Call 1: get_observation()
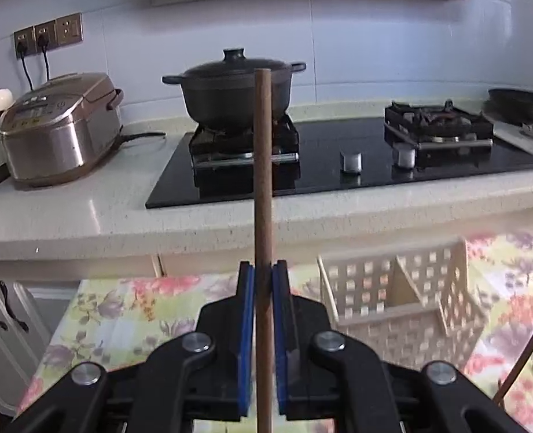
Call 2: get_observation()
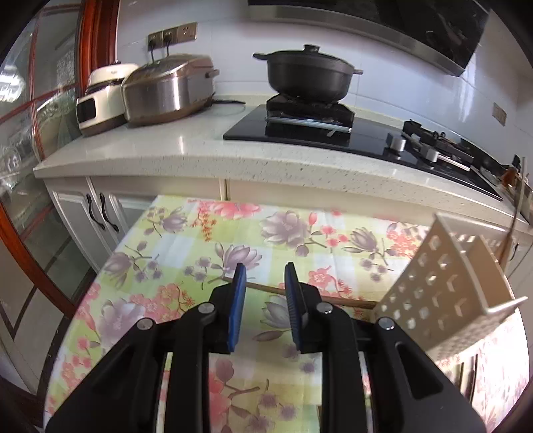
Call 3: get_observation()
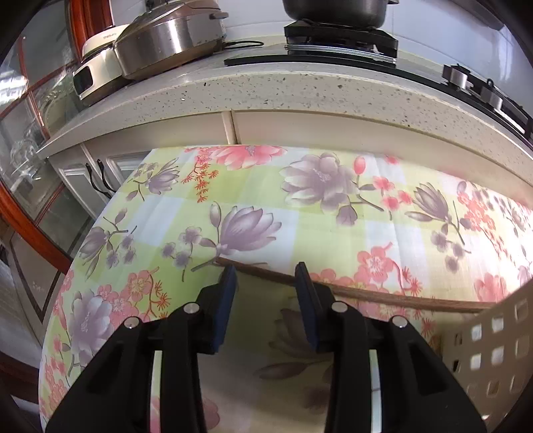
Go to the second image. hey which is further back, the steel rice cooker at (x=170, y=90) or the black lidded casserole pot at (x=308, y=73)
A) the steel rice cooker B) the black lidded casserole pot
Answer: A
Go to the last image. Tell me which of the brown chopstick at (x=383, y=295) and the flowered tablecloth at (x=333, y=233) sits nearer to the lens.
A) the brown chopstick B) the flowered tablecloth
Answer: A
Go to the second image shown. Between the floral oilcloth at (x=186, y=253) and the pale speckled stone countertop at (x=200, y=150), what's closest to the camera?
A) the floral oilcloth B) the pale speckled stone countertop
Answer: A
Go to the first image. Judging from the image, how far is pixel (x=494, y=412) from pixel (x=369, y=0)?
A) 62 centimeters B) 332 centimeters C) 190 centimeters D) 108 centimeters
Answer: D
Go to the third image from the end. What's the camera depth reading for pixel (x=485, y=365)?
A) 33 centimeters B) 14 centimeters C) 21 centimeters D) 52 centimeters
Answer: A
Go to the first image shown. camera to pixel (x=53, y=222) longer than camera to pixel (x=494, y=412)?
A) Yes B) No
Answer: A
